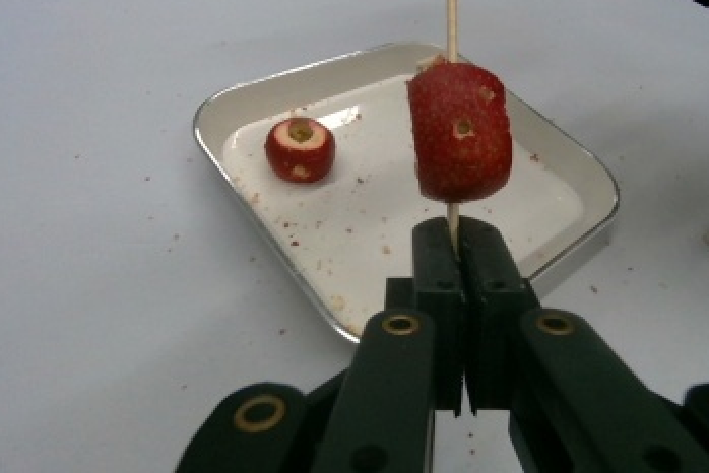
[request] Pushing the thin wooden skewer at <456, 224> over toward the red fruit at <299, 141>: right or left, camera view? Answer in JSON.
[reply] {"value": "left"}
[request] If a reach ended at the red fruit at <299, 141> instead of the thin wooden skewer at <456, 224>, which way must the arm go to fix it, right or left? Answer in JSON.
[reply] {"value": "right"}
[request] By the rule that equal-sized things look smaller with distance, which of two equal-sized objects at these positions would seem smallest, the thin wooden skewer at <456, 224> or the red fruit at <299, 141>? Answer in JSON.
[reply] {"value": "the red fruit"}
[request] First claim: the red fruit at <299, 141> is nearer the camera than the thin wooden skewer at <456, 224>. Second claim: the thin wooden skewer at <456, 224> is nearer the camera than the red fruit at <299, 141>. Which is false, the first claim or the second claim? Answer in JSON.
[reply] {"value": "the first claim"}
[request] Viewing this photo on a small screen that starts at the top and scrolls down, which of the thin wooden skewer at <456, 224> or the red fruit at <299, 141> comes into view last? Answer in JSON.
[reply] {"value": "the thin wooden skewer"}
